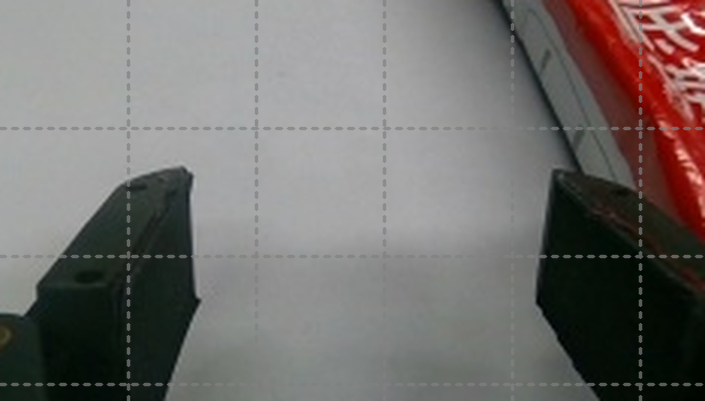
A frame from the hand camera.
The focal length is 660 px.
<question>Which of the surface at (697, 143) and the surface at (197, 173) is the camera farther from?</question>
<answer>The surface at (197, 173) lies farther out.</answer>
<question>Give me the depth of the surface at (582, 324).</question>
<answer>It's about 8.7cm away.</answer>
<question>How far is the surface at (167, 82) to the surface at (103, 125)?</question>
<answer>About 1.9cm.</answer>
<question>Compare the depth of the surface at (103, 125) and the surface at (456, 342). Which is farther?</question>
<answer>That would be the surface at (103, 125).</answer>
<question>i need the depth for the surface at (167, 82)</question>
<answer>That's 15.3cm.</answer>
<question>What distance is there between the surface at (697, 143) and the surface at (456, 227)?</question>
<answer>roughly 4.6cm</answer>
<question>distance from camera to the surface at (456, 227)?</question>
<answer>Roughly 13.6cm from the viewpoint.</answer>
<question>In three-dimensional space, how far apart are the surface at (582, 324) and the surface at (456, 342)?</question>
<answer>I get 3.7cm.</answer>
